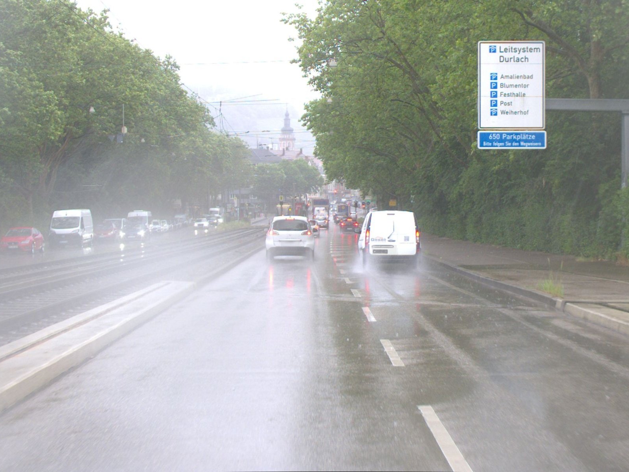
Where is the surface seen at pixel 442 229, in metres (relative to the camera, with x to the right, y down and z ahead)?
(3.69, -0.17, 38.83)

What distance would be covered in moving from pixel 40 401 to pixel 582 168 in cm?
3128

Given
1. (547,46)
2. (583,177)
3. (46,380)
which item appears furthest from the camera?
(583,177)

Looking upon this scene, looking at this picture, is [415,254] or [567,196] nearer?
[415,254]

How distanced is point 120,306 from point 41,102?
158 ft

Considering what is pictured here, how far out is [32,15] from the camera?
232 ft

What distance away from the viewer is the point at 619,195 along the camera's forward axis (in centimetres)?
3999

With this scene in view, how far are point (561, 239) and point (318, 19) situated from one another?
23158 millimetres

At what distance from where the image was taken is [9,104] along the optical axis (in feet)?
202

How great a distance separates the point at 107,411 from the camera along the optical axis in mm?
10581

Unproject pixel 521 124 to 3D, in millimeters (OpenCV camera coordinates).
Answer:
(5901, -3140, 38302)

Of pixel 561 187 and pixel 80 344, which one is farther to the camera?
pixel 561 187

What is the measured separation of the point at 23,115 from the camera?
236 ft

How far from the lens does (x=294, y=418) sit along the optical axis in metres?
10.3

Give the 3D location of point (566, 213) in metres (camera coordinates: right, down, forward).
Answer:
(8.61, -0.77, 45.85)

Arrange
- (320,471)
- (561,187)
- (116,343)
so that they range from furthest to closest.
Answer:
(561,187)
(116,343)
(320,471)

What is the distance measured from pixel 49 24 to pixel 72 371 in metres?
60.5

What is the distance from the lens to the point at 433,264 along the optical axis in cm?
3874

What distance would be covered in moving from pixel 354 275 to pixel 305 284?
9745 mm

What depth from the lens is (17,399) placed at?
10.7 meters

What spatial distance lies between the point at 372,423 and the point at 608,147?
3226cm

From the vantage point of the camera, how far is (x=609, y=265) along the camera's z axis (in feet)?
124
